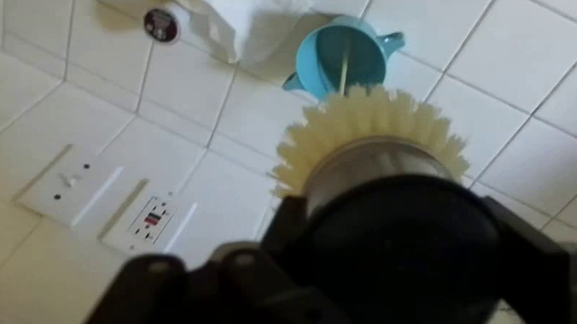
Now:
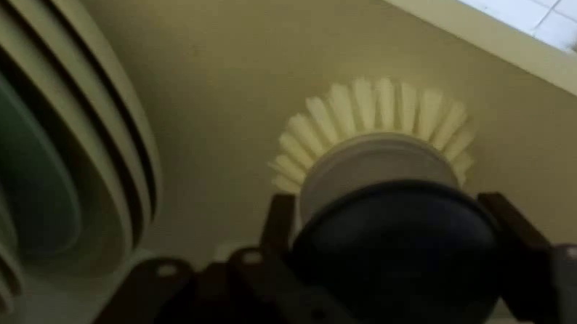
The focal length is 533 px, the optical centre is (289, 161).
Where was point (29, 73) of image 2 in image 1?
out of view
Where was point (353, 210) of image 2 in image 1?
moved
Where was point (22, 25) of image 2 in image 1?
out of view
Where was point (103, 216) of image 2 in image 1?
out of view
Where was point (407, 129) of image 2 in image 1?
moved
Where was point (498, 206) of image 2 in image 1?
on the gripper
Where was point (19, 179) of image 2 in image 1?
out of view
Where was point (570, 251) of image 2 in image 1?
on the gripper
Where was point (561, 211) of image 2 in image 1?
out of view
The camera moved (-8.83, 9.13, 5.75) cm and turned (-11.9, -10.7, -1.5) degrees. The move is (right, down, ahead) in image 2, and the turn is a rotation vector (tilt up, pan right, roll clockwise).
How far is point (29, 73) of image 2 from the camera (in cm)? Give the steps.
Same point in image 1: out of view, so can't triangulate
Depth by eye ≈ 18.5 cm
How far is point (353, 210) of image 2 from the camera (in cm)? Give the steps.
Same point in image 1: it moved, so can't triangulate
Depth by eye ≈ 13.5 cm
